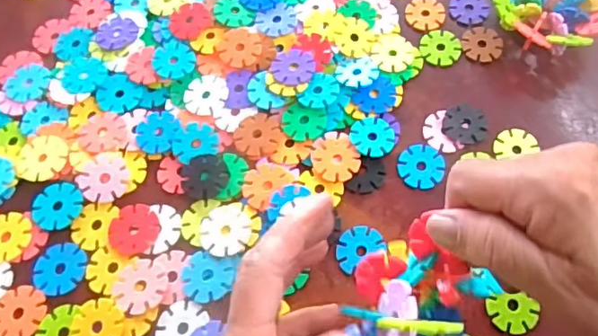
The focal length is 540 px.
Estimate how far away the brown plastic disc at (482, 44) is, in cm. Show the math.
Edge pixels: (461, 44), (503, 44)
Actual span ≈ 3.3 cm
Apparent span = 503 − 461 = 42 px
Distance from the camera = focal length × actual span / apparent span = 540 × 3.3 / 42 = 42.4 cm
